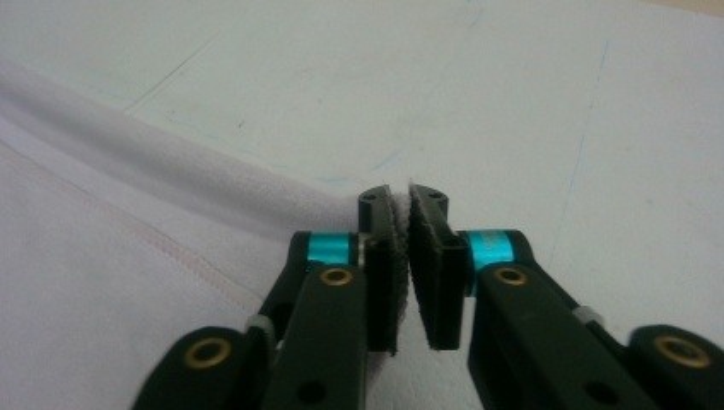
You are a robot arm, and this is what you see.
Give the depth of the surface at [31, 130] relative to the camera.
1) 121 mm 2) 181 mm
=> 2
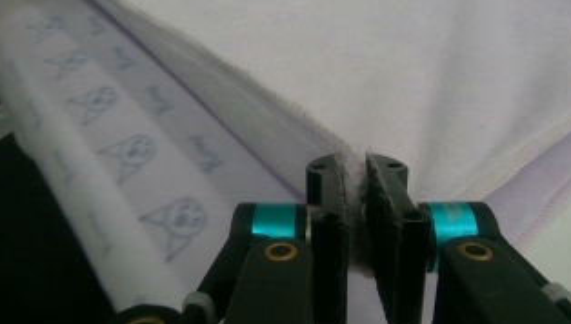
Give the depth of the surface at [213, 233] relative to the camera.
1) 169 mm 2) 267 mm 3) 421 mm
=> 1
